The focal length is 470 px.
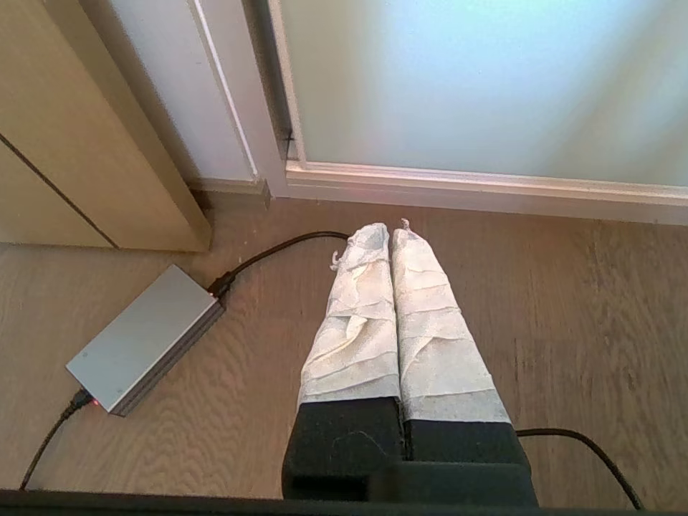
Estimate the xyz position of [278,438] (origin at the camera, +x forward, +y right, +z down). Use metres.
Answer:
(0.674, -0.096, 0.263)

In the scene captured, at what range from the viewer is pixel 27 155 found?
1.789 ft

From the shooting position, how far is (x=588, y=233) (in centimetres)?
80.5

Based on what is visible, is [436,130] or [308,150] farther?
[308,150]

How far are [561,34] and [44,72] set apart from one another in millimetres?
527

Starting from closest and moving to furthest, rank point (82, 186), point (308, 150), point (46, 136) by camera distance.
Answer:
point (46, 136)
point (82, 186)
point (308, 150)

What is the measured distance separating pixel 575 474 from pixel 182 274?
0.65 metres

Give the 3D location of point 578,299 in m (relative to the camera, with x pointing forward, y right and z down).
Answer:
(0.754, 0.381, 0.067)

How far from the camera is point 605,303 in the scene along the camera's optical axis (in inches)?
29.56

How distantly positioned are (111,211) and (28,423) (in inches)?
13.96

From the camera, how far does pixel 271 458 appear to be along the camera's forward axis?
2.173ft

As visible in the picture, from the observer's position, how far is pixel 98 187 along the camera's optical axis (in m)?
0.60

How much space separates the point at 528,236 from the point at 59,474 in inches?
32.44

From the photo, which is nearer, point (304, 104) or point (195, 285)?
point (304, 104)

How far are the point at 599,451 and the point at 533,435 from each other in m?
0.09

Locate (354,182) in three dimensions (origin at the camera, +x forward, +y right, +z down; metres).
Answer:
(0.797, 0.018, -0.128)

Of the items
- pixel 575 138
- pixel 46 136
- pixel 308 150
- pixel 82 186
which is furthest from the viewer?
pixel 308 150

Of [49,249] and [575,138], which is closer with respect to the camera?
[575,138]

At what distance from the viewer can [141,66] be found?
56.0cm

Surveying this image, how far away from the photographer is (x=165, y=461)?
26.18 inches

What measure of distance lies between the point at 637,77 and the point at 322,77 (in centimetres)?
38.1

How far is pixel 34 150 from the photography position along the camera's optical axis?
53.6 centimetres

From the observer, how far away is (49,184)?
0.60 metres
